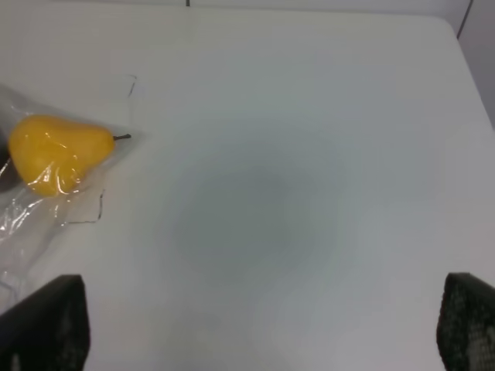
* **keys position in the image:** no keys visible
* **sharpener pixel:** not in view
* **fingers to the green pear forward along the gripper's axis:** not in view
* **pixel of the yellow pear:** <58, 151>
